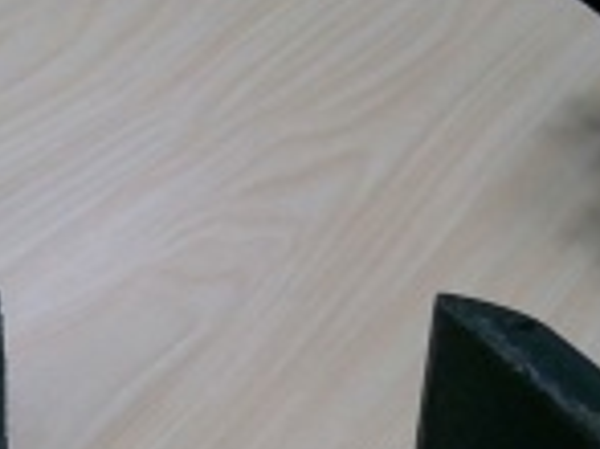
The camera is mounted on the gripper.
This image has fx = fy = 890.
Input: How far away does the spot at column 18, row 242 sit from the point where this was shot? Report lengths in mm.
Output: 303 mm
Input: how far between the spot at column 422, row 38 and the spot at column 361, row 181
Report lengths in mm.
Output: 113 mm
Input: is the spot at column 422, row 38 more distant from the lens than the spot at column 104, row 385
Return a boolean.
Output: true
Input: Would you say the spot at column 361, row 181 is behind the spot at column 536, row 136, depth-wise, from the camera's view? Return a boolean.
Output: false
